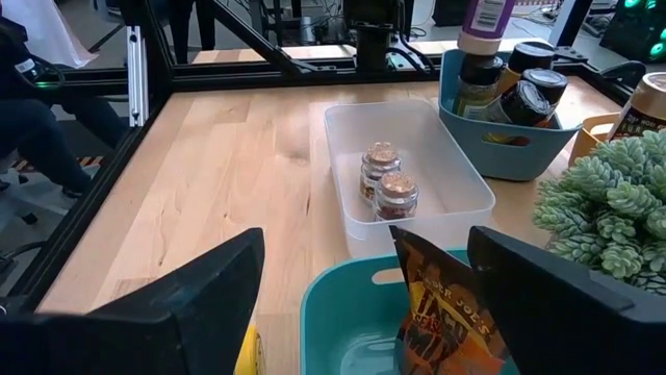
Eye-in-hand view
Question: distance camera the spot at 288,350
Options: 17cm | 26cm
Answer: 26cm

Question: farther from camera: the spot at 209,61 or the spot at 317,225?
Options: the spot at 317,225 | the spot at 209,61
Answer: the spot at 209,61

Question: Is the separation between the spot at 606,285 and the camera under 3cm?
Options: Yes | No
Answer: No

Question: What is the direct line distance between the spot at 317,225 and the spot at 606,285?
Options: 57cm | 29cm
Answer: 29cm

Question: Estimate the distance from the camera to the spot at 22,282.
Options: 57cm | 111cm | 30cm
Answer: 30cm

Question: What depth would a depth sensor at the camera report for the spot at 186,302?
Options: 13cm | 6cm | 2cm | 3cm
Answer: 6cm

